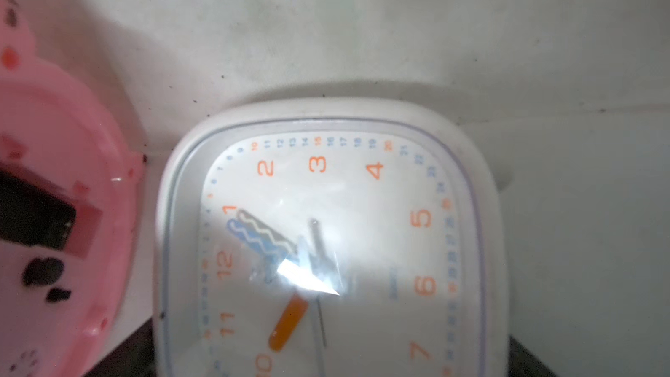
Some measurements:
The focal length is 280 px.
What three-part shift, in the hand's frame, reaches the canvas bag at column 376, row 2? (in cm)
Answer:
That's 1.5 centimeters right, 8.9 centimeters up and 1.4 centimeters forward.
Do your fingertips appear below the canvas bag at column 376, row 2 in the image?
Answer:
Yes.
